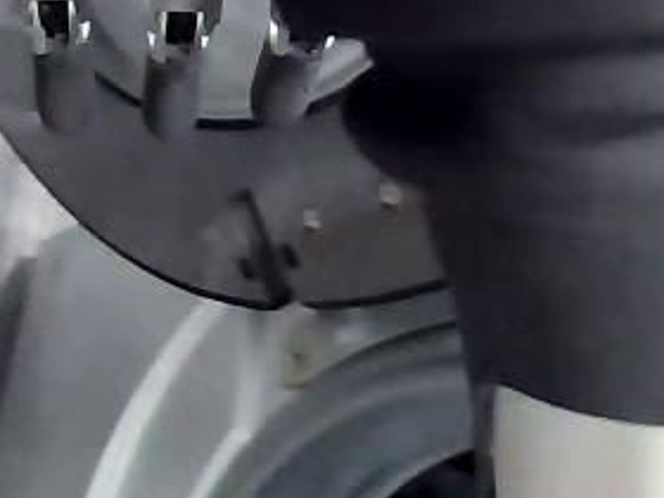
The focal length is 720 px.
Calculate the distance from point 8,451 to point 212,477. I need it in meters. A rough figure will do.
About 0.31 m, straight-line.
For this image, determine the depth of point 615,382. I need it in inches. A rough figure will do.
Depth: 3 in.
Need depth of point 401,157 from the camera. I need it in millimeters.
72 mm, roughly.
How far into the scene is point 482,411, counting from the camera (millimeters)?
Depth: 92 mm.
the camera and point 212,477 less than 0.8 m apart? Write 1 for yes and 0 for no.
1
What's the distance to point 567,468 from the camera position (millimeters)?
Depth: 85 mm.
